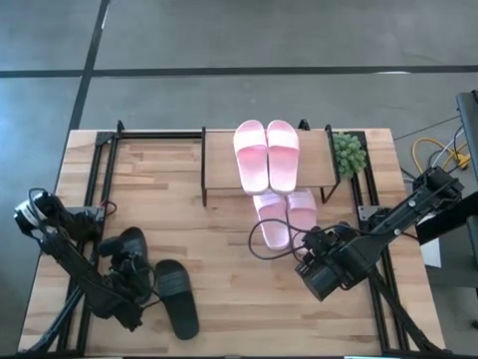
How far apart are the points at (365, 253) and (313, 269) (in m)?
0.192
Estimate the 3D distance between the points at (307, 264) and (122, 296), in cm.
44.7
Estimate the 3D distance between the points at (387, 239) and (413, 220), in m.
0.062
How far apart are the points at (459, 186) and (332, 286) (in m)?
0.336
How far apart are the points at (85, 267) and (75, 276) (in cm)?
2.6
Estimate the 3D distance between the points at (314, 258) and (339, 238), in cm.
8.5
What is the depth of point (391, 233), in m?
0.631
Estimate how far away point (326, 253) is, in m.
0.759
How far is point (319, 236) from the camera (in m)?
0.780
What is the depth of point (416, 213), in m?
0.625
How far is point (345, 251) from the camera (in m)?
0.642
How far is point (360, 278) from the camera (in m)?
0.641
